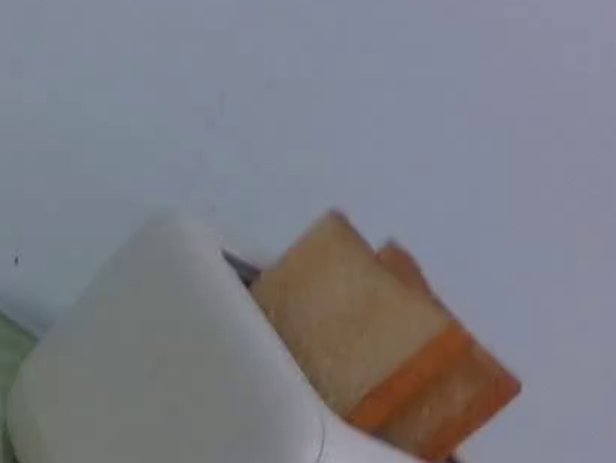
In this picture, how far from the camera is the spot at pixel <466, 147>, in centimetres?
about 90.2 centimetres
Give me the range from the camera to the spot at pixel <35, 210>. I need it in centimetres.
about 83.3 centimetres
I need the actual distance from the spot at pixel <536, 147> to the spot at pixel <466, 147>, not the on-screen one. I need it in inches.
about 1.9 inches
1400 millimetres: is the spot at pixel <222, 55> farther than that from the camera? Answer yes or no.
no
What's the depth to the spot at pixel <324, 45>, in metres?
about 0.842 metres
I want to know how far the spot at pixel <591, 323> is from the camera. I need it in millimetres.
about 995 millimetres
